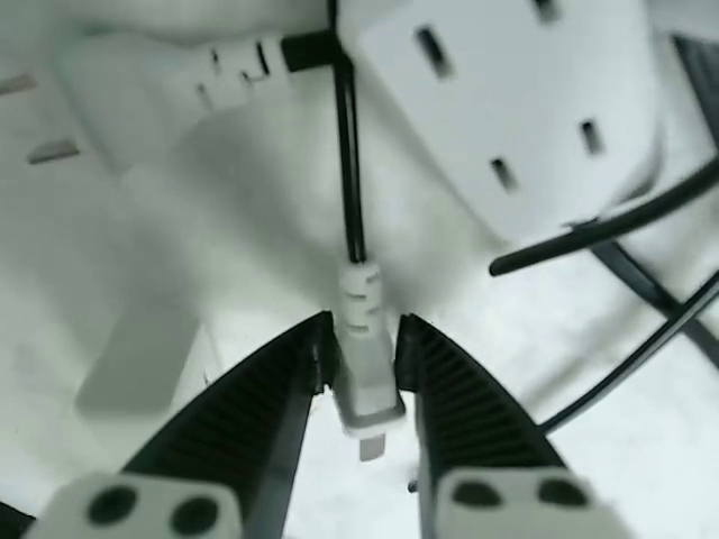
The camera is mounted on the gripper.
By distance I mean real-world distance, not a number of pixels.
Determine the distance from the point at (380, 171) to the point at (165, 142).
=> approximately 3.9 cm
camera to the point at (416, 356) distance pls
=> approximately 11.1 cm
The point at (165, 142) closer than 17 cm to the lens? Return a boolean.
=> true
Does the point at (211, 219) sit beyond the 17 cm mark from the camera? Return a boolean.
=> false
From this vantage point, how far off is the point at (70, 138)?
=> approximately 10.0 cm
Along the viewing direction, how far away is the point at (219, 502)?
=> approximately 6.8 cm
